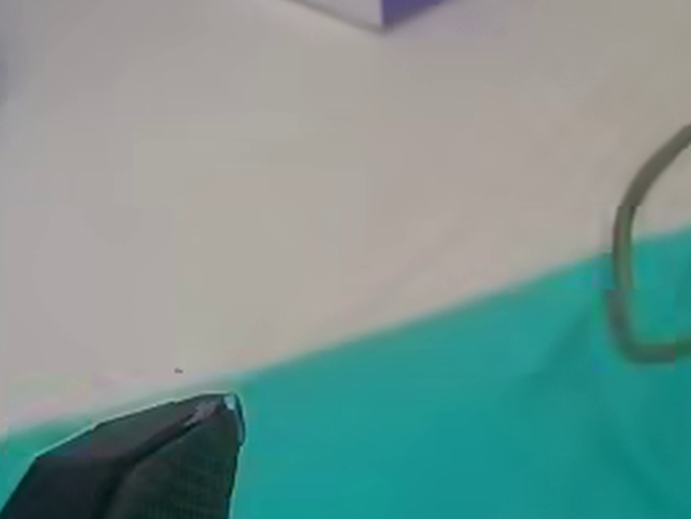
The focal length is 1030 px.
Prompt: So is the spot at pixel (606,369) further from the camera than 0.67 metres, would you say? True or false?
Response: False.

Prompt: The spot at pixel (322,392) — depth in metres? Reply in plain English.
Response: In camera coordinates, the spot at pixel (322,392) has a depth of 0.304 metres.

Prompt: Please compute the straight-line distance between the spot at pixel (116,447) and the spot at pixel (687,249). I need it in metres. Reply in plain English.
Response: A straight line from the spot at pixel (116,447) to the spot at pixel (687,249) would be 0.291 metres long.

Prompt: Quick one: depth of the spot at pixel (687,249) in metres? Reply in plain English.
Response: From where the picture was taken, the spot at pixel (687,249) is about 0.341 metres away.

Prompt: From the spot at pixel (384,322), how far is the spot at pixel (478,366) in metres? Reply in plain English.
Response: The estimated distance from the spot at pixel (478,366) to the spot at pixel (384,322) is 0.044 metres.

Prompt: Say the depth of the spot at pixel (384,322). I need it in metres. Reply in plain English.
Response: The depth of the spot at pixel (384,322) is 0.341 metres.

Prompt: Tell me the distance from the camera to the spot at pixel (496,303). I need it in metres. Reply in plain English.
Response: The camera is separated from the spot at pixel (496,303) by 0.331 metres.

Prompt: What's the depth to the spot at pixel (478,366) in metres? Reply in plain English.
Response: The depth of the spot at pixel (478,366) is 0.309 metres.

